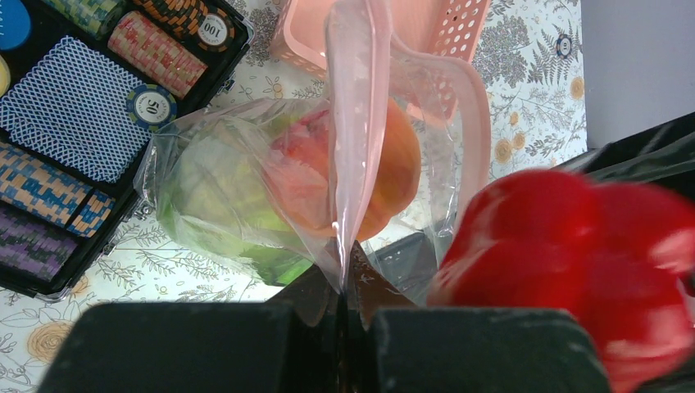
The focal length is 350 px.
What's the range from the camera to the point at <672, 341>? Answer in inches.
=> 3.0 inches
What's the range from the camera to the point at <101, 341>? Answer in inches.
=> 1.2 inches
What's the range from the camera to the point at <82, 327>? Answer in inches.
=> 1.3 inches
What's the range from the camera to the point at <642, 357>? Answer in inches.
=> 3.1 inches
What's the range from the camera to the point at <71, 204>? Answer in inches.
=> 10.9 inches
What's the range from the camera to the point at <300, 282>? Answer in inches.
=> 3.7 inches
